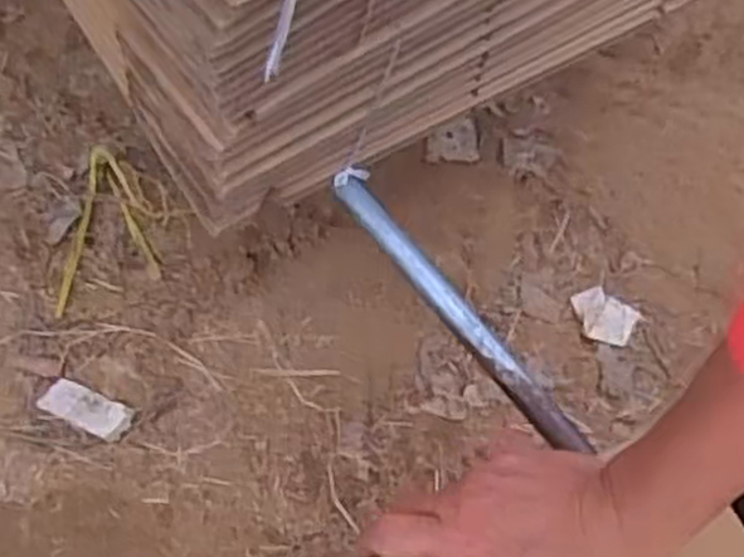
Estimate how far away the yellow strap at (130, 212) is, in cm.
104.6
